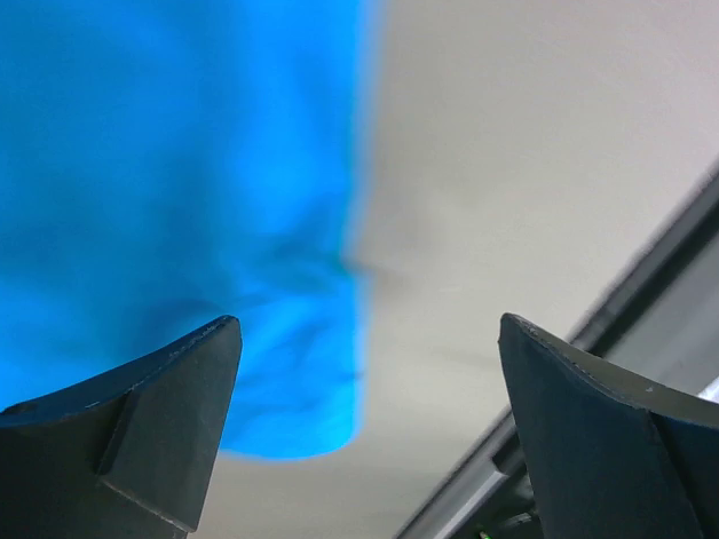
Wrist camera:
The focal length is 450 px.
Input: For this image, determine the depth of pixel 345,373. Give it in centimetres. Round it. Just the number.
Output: 21
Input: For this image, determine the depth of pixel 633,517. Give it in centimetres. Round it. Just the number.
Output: 7
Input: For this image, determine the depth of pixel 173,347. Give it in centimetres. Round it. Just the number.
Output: 11
